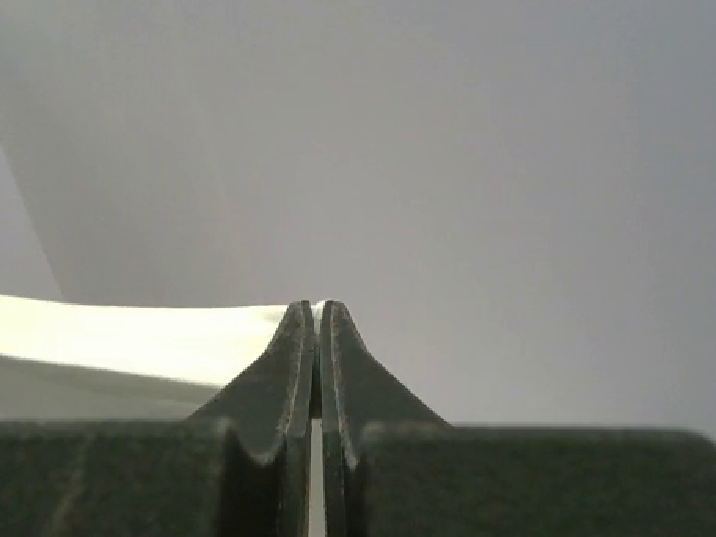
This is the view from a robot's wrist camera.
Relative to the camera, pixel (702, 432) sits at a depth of 573 mm.
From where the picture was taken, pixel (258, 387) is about 92 mm away.
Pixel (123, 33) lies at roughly 664 mm from the camera.
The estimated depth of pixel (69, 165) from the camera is 810 mm.
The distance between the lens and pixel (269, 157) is 654 mm.
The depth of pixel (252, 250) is 728 mm.
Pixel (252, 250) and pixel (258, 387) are 646 mm apart.
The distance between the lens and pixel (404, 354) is 693 mm.
